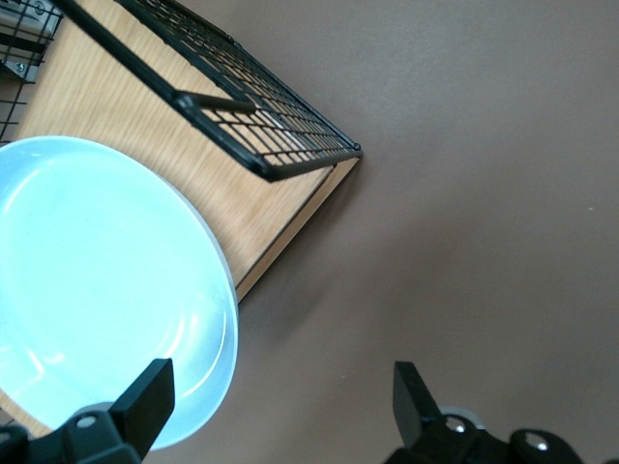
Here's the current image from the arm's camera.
Is 10 cm more than the distance from the fingertips to the plate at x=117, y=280? Reply YES or NO.
NO

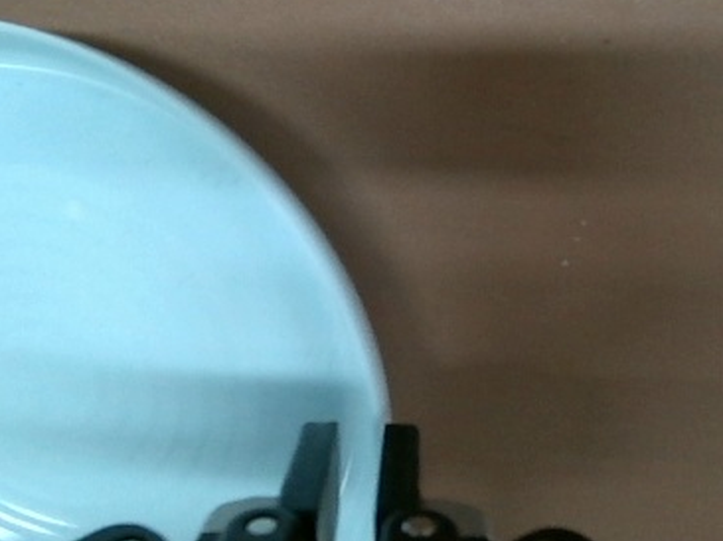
Is 13 cm more than the distance from the fingertips to the plate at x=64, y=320? Reply YES or NO.
YES

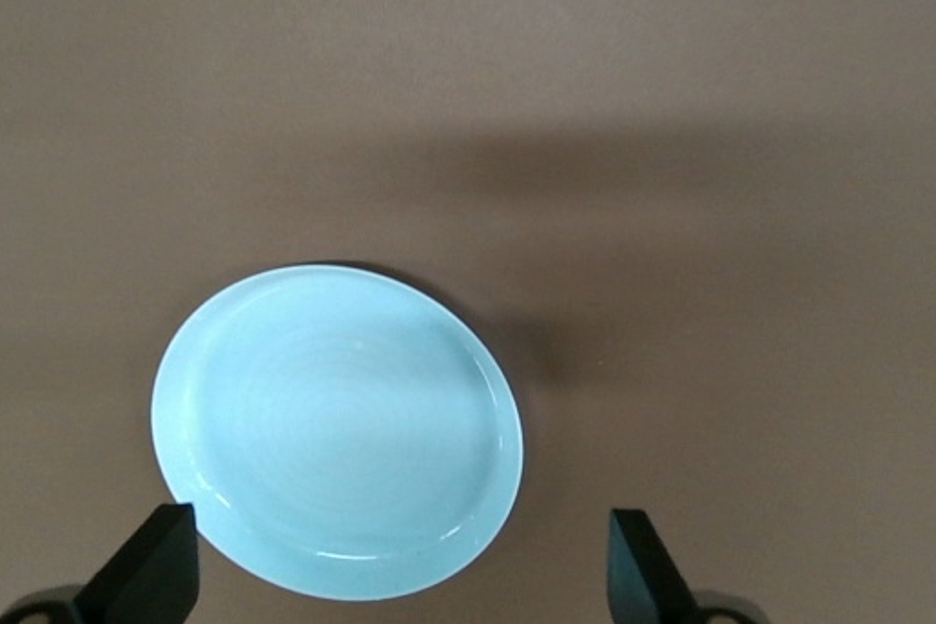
Is 40 cm more than the distance from the fingertips to the plate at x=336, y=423? Reply YES or NO.
YES

